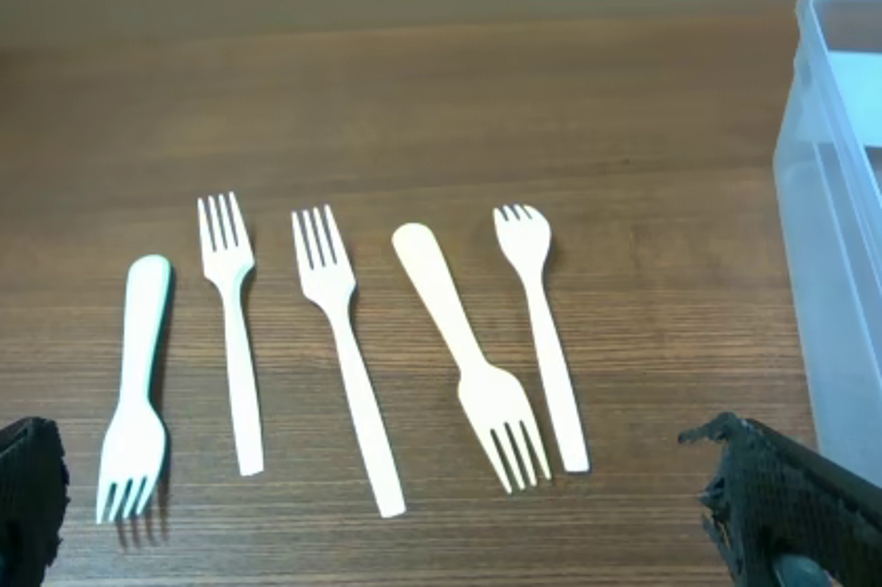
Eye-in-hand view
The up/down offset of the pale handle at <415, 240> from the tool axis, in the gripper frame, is 10.6 cm down.
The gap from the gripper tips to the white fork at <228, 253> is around 29.5 cm.
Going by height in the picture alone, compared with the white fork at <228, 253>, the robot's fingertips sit lower.
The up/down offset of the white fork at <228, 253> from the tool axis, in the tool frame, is 11.5 cm down.
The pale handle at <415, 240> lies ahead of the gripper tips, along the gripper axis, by 25.5 cm.
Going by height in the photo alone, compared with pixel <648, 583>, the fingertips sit higher.
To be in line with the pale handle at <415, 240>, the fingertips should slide 1.1 cm to the right.
